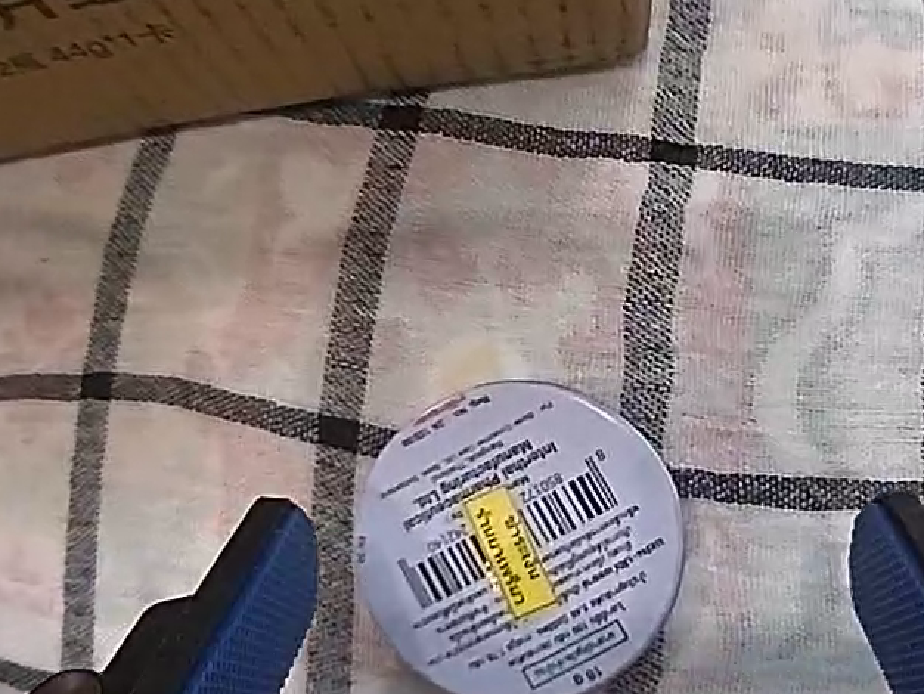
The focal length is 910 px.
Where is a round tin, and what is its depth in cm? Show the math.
Pixel: (520, 557)
Edge pixels: (428, 414), (615, 673)
Size in pixels = √((615 − 428)² + (673 − 414)²) = 319 px
Actual size ≈ 4.7 cm
Distance from the camera = focal length × actual size ÷ size in pixels = 910 × 4.7 ÷ 319 = 13.4 cm
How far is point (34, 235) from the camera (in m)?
0.168
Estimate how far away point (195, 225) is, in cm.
16.6
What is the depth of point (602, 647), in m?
0.123
